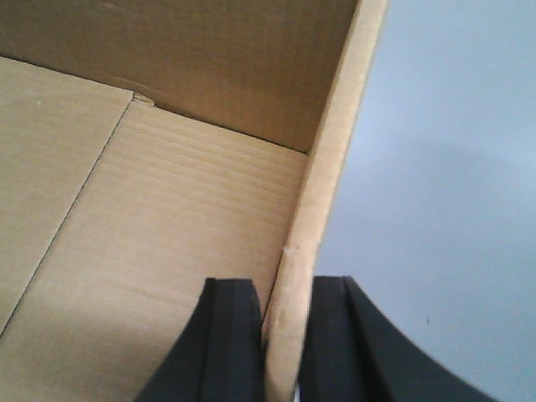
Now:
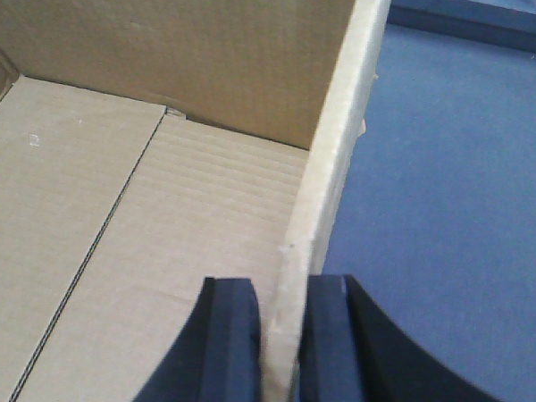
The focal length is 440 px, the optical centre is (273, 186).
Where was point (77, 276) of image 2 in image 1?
[37, 269]
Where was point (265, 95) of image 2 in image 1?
[253, 84]
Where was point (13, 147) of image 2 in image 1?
out of view
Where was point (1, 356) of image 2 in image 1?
out of view
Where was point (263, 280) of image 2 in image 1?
hidden
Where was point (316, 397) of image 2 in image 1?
on the gripper
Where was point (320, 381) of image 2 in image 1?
on the gripper
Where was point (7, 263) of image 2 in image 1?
out of view
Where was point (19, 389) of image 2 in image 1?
out of view
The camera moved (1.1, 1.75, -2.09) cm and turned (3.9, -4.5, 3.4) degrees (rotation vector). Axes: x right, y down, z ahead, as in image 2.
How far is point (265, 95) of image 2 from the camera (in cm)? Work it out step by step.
In image 1: (253, 84)
Lens distortion: small
With the camera's turn undone = (253, 84) rotated by (-3.9, 4.5, -3.4) degrees = (283, 116)
Shift in y = 116 - 95 = 21 px
Pixels from centre = 116 - 186 = -70 px
Depth = (focal length * move down - pixels from centre * move ahead) / shift = (440 * 1.75 - (-70) * (-2.09)) / 21 = (770 - 146.3) / 21 = 623.7 / 21 = 29.7 cm
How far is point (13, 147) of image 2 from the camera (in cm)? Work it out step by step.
In image 1: out of view, so can't triangulate
Estimated depth ≈ 34.9 cm
